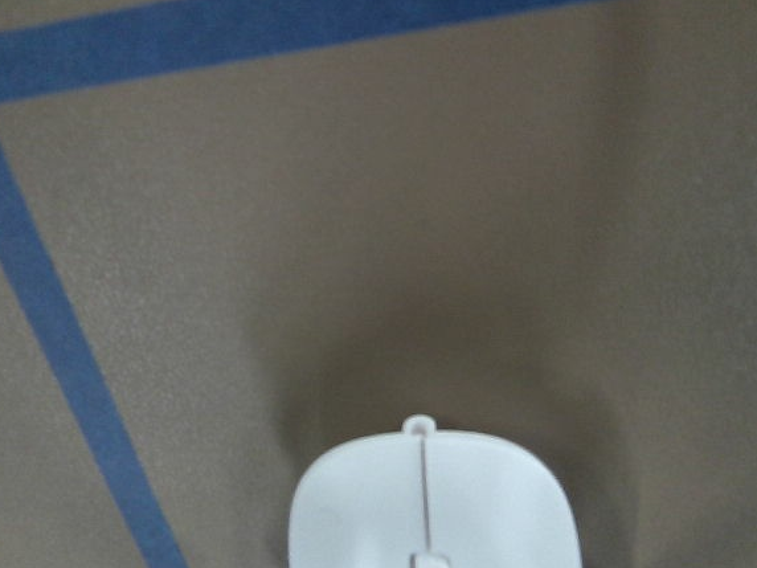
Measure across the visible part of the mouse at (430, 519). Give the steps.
Actual size ≈ 5.6 cm
Endpoints: (289, 519), (575, 519)
Size in the image = 575 − 289 = 286 px
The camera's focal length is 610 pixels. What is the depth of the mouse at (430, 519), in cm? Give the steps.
Distance from the camera = focal length × actual size / size in the image = 610 × 5.6 / 286 = 11.9 cm
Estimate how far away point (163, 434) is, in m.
0.14
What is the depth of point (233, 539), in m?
0.15
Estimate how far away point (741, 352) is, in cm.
11.9
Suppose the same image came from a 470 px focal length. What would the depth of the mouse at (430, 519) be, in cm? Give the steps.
Distance from the camera = focal length × actual size / size in the image = 470 × 5.6 / 286 = 9.2 cm
